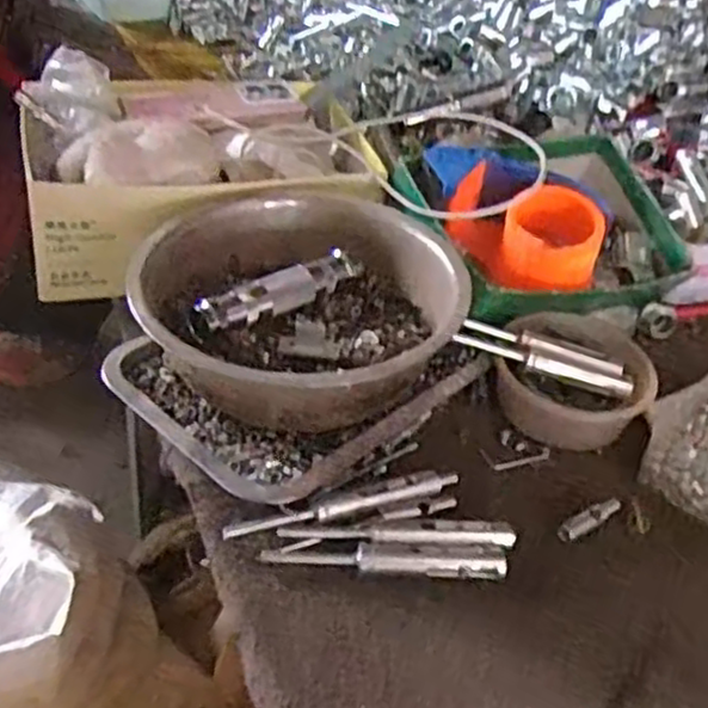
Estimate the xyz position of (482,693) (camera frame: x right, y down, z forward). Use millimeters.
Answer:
(68, 178, 440)

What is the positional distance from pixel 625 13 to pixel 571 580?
0.718 metres

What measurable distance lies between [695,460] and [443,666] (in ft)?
0.765

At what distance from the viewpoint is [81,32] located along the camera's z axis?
1.179 meters

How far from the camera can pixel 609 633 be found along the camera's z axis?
0.475 metres

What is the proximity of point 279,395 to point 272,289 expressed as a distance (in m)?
0.086

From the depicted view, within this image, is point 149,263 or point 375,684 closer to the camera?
point 375,684

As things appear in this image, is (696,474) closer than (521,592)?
No

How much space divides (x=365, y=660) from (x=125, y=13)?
1.060 m

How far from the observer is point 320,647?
1.442 ft

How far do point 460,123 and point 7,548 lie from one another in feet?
2.062

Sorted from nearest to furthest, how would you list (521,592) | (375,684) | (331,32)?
(375,684) < (521,592) < (331,32)

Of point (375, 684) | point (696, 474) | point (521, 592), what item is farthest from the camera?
point (696, 474)

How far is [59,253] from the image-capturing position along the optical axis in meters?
0.616

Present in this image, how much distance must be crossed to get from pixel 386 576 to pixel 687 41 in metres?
0.751

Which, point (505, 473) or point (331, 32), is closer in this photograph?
point (505, 473)

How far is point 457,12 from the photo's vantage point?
3.411ft

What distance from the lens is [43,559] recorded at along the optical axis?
810 mm

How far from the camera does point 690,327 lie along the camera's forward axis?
0.713 meters

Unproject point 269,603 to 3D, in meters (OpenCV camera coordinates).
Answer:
(-0.048, 0.138, 0.458)

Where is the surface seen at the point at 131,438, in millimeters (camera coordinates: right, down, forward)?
(-280, 105, 1017)

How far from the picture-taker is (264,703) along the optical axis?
1.401 ft

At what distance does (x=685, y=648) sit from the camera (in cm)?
47.1
